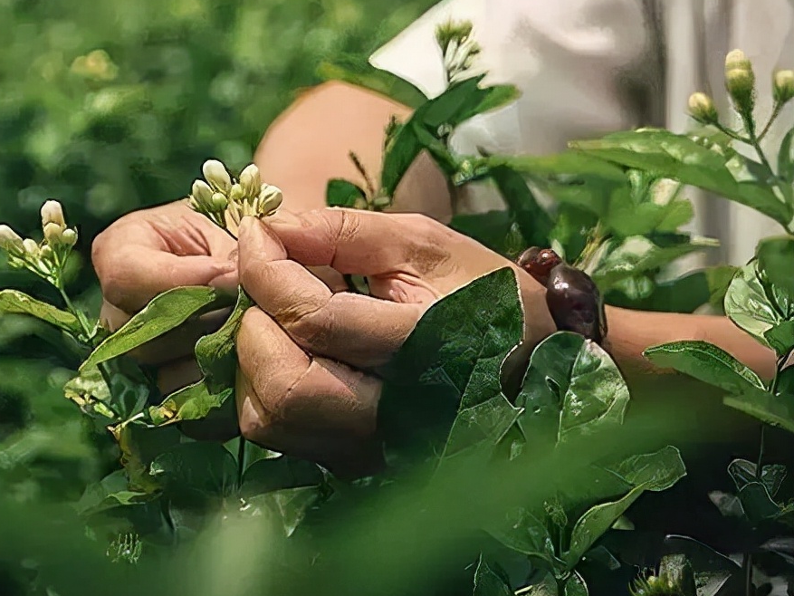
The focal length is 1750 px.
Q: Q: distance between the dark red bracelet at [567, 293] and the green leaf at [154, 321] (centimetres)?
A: Looks like 18.5 cm.
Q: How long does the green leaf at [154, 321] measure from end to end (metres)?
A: 0.064 m.
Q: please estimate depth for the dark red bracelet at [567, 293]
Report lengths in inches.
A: About 30.5 in from the camera.
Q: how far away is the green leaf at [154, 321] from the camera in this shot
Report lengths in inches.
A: Roughly 29.0 in.
